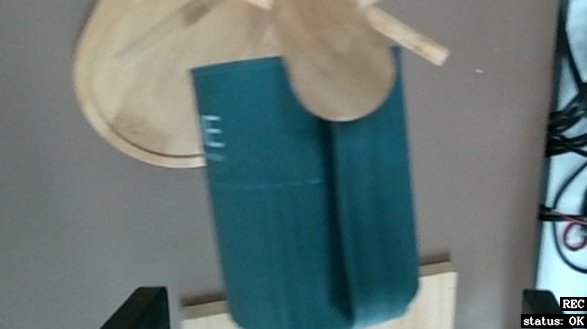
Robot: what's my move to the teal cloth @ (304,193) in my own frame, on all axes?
1.4 cm left; 3.1 cm up; 2.4 cm forward
